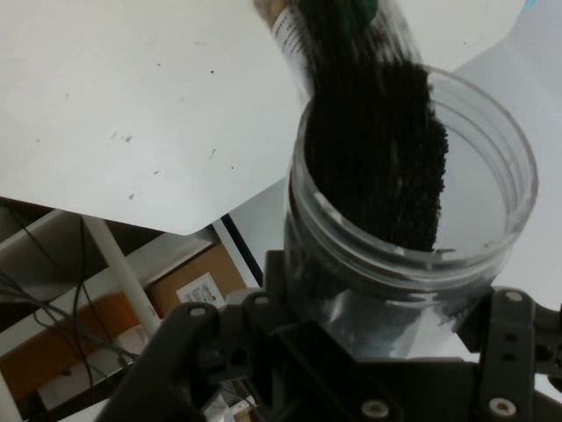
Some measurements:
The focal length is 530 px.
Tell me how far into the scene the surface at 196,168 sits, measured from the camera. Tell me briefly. Estimated at 0.62 metres.
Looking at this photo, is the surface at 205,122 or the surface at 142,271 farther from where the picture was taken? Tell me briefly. Looks like the surface at 142,271.
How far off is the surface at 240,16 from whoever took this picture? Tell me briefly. 0.40 metres.
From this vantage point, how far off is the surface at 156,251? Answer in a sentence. I'd say 1.26 metres.
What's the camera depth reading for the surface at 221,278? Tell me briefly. Maybe 1.36 metres.
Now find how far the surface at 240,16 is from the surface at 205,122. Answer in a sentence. It's about 0.15 metres.
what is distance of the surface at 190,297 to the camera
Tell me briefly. 1.37 metres from the camera.
